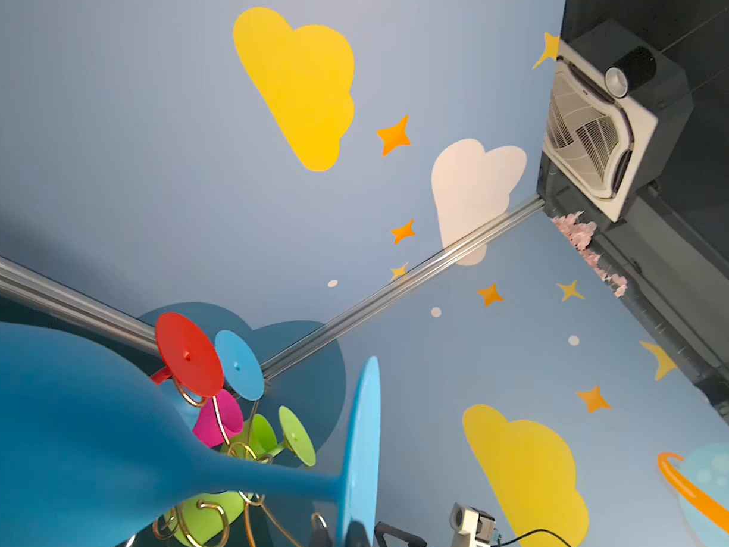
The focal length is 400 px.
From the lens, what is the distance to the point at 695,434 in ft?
2.584

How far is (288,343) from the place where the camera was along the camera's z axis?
41.96 inches

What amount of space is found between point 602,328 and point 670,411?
0.187 meters

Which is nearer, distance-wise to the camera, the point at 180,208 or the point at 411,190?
the point at 180,208

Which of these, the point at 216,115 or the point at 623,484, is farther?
the point at 623,484

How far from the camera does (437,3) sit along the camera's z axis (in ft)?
1.857

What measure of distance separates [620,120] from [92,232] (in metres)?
2.594

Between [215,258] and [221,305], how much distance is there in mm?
136

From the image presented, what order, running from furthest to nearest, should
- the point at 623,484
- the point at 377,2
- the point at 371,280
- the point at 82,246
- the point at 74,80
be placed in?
the point at 371,280, the point at 623,484, the point at 82,246, the point at 377,2, the point at 74,80

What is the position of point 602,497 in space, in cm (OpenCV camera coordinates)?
(46.1, 40.9, 78.2)

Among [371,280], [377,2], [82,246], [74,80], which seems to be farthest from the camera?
[371,280]

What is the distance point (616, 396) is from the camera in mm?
847

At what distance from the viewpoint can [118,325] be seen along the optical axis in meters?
0.663

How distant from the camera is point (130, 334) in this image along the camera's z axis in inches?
27.08

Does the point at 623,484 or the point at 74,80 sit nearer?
the point at 74,80

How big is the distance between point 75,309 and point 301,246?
397mm

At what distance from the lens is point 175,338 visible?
0.300m

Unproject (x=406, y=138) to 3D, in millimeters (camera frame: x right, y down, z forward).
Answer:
(68, -208, 715)

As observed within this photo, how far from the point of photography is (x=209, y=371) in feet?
1.041

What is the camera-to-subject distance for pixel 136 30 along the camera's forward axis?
42.5cm

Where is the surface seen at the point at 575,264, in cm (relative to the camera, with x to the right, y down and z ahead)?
(48.4, -1.1, 97.8)

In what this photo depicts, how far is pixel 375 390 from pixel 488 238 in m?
0.985

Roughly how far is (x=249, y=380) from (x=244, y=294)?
18.24 inches
